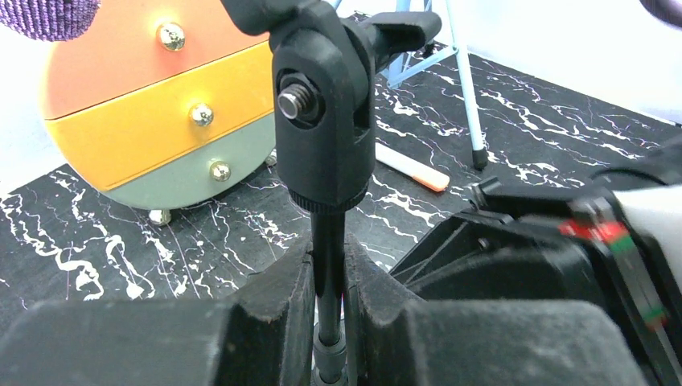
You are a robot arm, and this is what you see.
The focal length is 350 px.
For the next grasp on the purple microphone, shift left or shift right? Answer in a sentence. Relative to the end effector, the purple microphone falls on the left.
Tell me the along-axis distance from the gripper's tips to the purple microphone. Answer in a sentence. Only counting the approach direction, the purple microphone is forward of the fingertip plane by 5.2cm.
